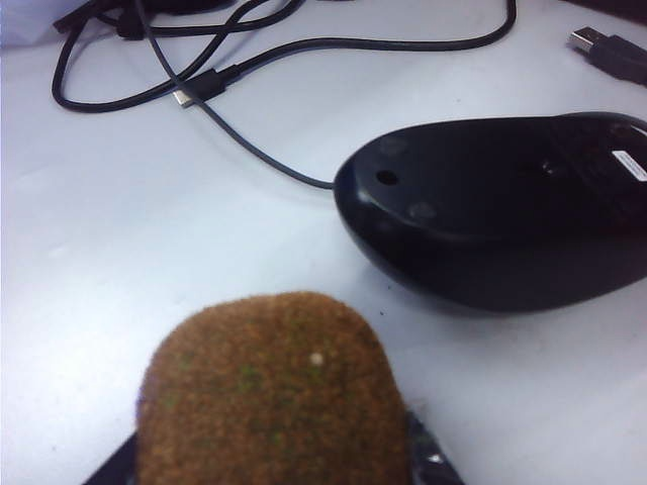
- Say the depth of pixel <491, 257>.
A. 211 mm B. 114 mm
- B.
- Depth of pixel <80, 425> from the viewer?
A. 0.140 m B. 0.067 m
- A.
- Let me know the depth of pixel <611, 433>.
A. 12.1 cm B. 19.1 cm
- A.
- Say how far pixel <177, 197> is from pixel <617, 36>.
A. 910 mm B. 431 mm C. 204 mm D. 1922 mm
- C.
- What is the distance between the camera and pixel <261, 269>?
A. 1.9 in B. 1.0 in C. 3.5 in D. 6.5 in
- D.
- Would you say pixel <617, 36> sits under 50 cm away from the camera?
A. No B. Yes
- B.
